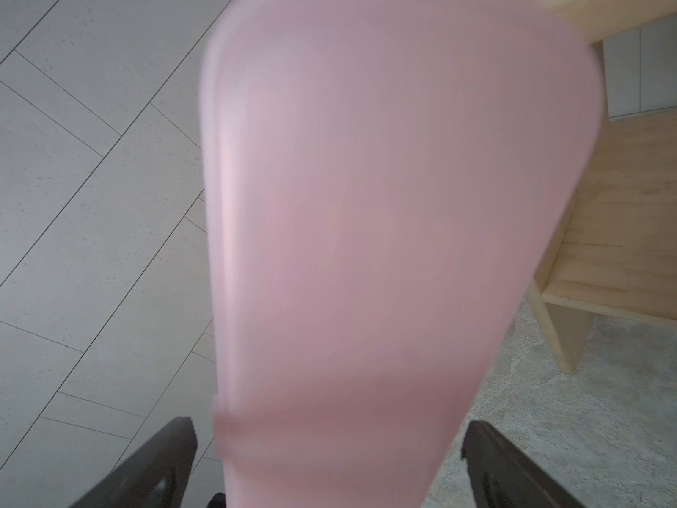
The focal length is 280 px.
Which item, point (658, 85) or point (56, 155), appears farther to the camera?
point (658, 85)

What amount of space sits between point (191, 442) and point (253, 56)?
9.8 cm

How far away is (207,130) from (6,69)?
0.504 meters

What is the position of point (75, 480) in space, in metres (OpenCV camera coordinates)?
(-0.423, 0.338, 0.422)

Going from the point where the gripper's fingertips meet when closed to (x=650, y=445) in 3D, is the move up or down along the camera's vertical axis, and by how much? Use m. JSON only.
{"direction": "down", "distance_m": 0.142}

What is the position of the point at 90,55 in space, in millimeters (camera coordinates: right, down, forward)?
(-327, -243, 376)

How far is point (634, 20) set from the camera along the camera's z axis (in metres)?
0.102

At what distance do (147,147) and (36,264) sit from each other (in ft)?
0.687

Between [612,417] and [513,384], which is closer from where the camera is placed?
[612,417]

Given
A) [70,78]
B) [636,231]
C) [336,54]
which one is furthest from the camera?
[70,78]

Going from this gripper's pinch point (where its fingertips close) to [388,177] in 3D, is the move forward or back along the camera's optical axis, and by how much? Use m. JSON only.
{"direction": "back", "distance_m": 0.033}

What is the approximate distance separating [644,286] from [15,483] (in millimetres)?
789

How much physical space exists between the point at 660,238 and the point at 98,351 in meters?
0.676

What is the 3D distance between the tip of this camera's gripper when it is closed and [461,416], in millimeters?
43

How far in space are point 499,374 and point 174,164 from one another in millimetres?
590

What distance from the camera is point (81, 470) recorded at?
1.394ft

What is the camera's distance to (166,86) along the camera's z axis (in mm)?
423

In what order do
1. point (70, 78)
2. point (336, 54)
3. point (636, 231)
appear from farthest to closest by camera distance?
1. point (70, 78)
2. point (636, 231)
3. point (336, 54)

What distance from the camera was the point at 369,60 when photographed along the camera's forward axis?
0.052 metres

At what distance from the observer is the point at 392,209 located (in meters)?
0.062

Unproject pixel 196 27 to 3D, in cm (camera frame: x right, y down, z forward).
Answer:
(-21.2, -31.4, 43.3)

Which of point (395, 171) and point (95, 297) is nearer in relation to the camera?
point (395, 171)

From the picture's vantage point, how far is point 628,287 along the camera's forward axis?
0.241 m

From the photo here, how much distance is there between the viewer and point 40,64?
352mm

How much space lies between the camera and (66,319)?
1.288 feet

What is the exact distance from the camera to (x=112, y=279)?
0.416 metres

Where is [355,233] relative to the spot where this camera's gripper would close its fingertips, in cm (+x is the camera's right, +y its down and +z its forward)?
(0.7, -6.0, -2.9)
